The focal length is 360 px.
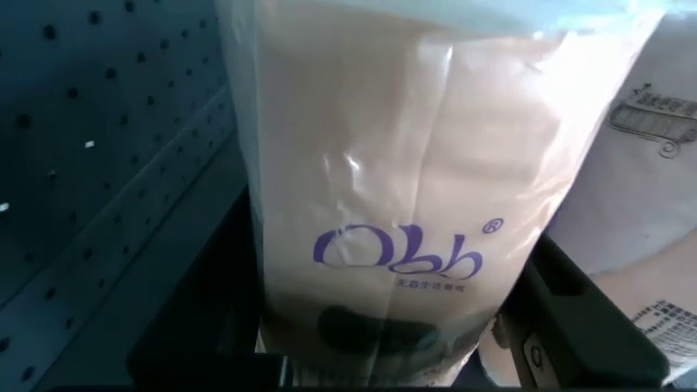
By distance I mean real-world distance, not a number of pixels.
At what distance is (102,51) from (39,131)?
0.06 meters

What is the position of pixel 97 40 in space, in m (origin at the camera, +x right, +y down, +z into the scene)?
(-0.131, -0.085, 0.189)

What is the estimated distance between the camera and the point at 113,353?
18.9 centimetres

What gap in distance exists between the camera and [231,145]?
341 millimetres

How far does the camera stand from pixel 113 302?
20.9cm

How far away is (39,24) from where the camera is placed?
15.6 cm

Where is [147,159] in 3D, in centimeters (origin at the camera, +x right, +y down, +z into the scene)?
(-13.4, -2.9, 24.2)

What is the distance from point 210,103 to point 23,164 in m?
0.18

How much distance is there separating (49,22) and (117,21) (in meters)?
0.04

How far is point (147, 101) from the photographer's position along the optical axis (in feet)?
0.78

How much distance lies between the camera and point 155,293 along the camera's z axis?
0.714 ft

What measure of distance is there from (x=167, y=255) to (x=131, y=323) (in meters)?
0.05

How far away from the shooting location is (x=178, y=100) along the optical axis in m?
0.27

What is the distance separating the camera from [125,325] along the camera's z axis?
0.20m

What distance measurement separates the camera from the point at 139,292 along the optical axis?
216 millimetres

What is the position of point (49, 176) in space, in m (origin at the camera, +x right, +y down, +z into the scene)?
(-0.141, -0.012, 0.170)

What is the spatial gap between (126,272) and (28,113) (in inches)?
4.19

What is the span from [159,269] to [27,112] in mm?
111
